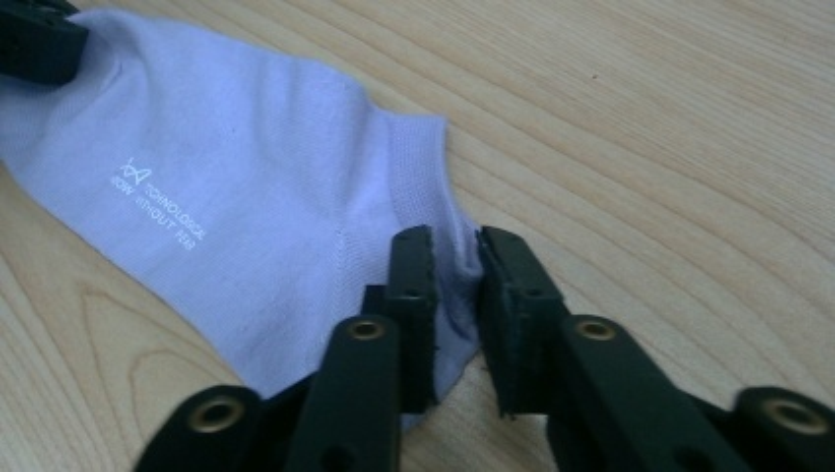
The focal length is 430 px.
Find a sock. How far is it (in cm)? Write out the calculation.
Position in the image: (219, 160)
Opposite edges: (189, 319), (308, 60)
Size in pixels = sqrt((308 - 189)^2 + (319 - 60)^2) = 285 px
Real size: about 8.4 cm
Distance = focal length * real size / size in pixels = 430 * 8.4 / 285 = 12.7 cm
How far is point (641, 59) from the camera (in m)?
0.143
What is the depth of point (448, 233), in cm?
9.5
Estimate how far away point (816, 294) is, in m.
0.105
